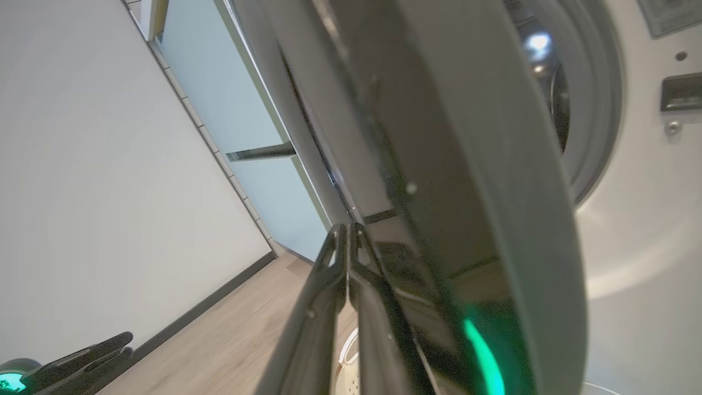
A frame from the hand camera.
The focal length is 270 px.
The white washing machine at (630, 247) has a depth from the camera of 19.4 centimetres.
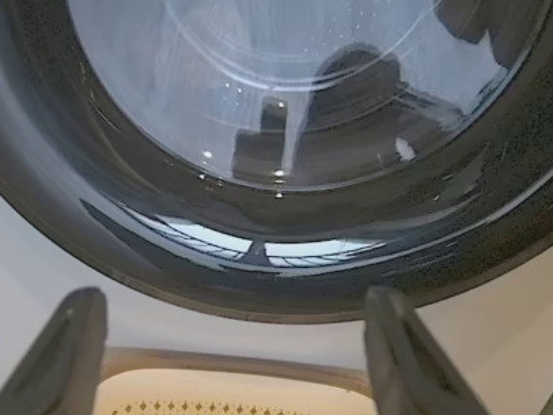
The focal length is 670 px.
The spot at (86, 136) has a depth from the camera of 43.6 centimetres.
